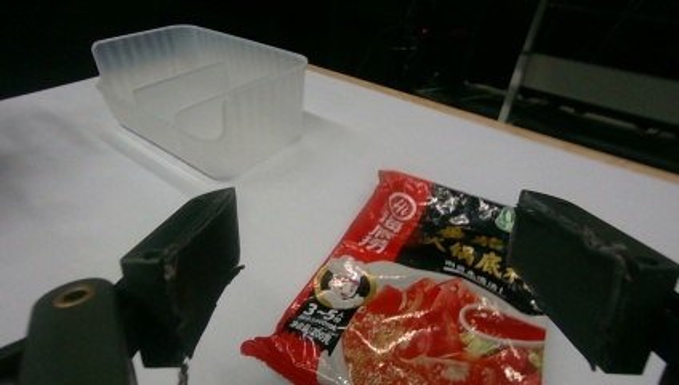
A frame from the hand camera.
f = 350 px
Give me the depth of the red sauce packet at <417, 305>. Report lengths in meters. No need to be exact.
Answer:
The depth is 0.21 m.
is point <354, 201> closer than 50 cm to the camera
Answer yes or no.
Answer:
yes
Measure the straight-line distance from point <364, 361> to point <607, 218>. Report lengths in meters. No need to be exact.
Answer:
Straight line: 0.28 m.
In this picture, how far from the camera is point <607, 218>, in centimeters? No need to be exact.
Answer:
Point <607, 218> sits about 32 cm away.
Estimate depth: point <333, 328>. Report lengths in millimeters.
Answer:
About 194 mm from the camera.
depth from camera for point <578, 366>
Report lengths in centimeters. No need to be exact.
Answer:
Estimated at 21 cm.
